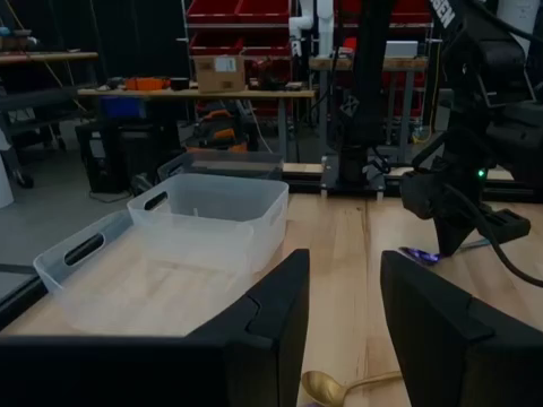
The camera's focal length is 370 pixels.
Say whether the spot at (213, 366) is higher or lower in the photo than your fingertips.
lower
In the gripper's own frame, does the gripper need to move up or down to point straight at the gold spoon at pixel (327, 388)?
down
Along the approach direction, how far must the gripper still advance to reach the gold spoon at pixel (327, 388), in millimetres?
141 millimetres
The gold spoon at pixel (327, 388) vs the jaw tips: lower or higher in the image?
lower
